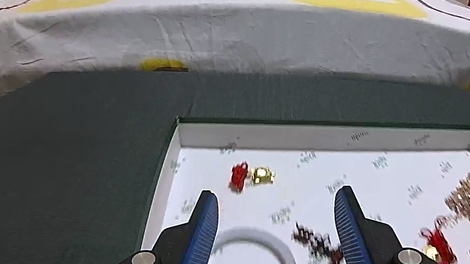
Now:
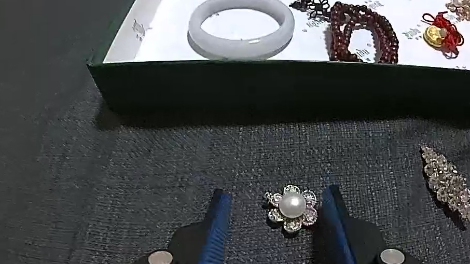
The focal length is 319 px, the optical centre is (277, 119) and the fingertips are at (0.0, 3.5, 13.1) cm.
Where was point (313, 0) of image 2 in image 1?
[315, 235]
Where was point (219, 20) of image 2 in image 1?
[223, 262]
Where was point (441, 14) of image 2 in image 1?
[439, 227]
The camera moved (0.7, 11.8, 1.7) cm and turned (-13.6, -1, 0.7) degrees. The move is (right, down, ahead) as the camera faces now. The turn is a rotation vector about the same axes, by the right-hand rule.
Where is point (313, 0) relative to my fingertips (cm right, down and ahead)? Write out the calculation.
Same point in image 1: (315, 235)
Lens distortion: too large to triangulate
Depth by eye: about 22.1 cm
Right of the camera: about 2.7 cm
Down from the camera: about -8.7 cm
From the fingertips = (right, down, depth) - fingertips = (2.7, -8.7, 22.1) - (0.0, 3.5, 13.1) = (2.7, -12.2, 9.0) cm
Between the fingers? no
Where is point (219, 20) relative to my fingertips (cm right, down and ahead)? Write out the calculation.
Same point in image 1: (223, 262)
Lens distortion: too large to triangulate
Depth by eye: about 21.2 cm
Right of the camera: about -4.0 cm
Down from the camera: about -6.9 cm
From the fingertips = (right, down, depth) - fingertips = (-4.0, -6.9, 21.2) - (0.0, 3.5, 13.1) = (-4.0, -10.4, 8.1) cm
Between the fingers? no
